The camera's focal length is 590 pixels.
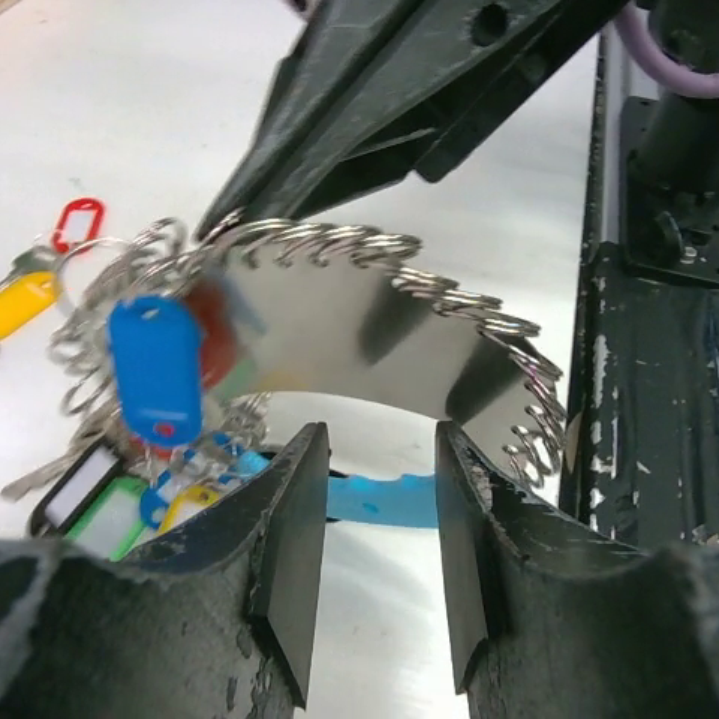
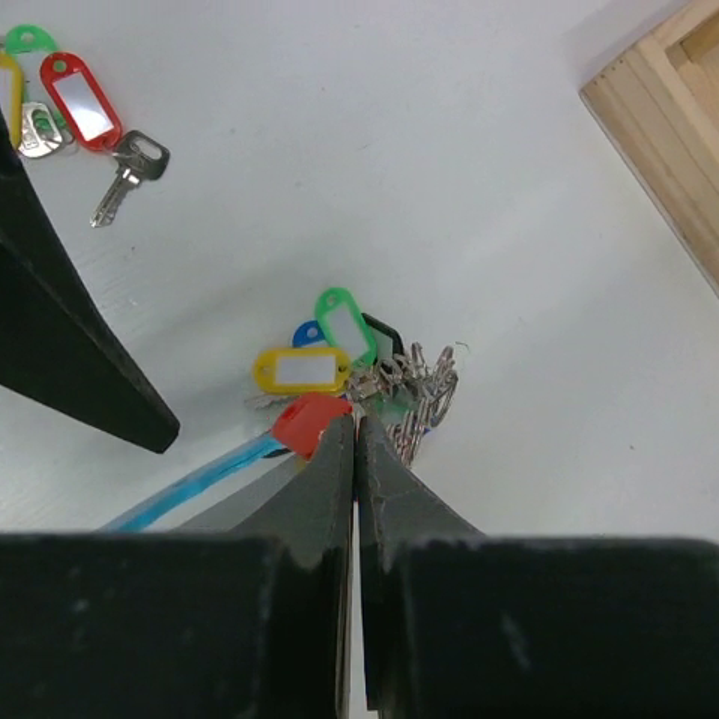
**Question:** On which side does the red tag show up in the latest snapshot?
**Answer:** left

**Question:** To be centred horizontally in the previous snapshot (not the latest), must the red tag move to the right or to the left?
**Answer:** right

